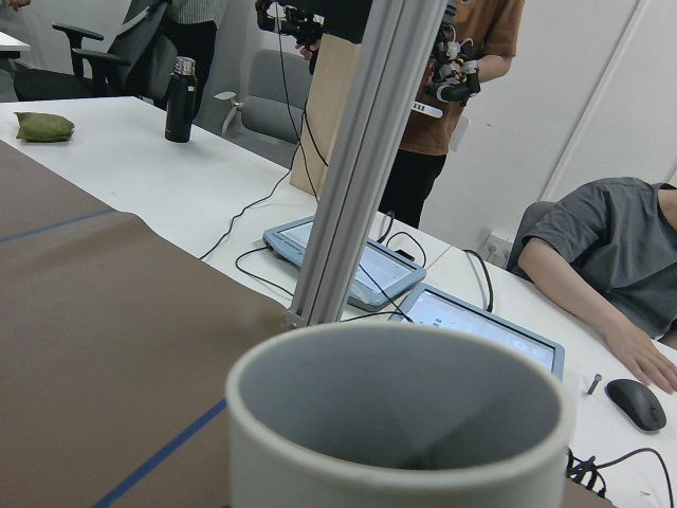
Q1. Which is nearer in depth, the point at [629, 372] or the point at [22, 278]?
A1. the point at [22, 278]

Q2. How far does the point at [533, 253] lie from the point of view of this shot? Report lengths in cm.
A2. 122.7 cm

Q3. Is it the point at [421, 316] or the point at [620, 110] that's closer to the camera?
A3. the point at [421, 316]

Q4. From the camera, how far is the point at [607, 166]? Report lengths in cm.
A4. 213.6 cm

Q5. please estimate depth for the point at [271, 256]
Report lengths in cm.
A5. 99.1 cm

